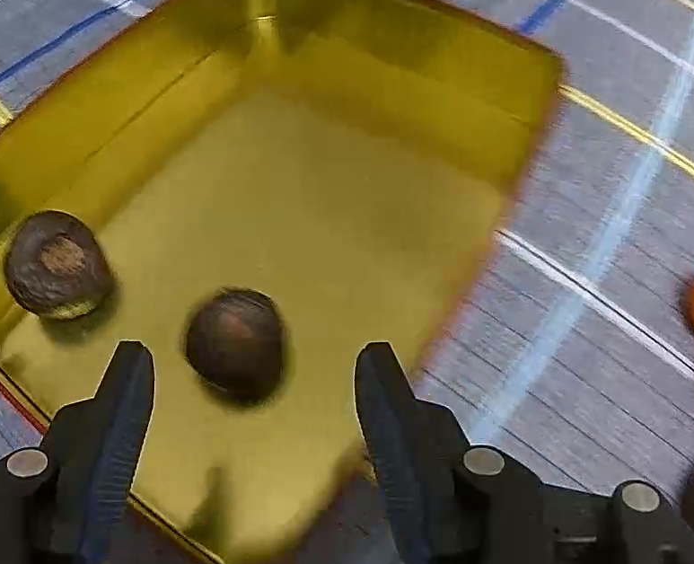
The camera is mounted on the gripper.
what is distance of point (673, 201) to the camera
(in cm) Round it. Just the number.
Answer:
25
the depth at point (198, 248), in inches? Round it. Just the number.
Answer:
8
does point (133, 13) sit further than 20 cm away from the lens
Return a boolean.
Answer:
True
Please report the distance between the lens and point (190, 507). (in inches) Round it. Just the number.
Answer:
7
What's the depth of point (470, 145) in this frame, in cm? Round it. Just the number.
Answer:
25
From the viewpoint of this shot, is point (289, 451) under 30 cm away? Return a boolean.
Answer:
True
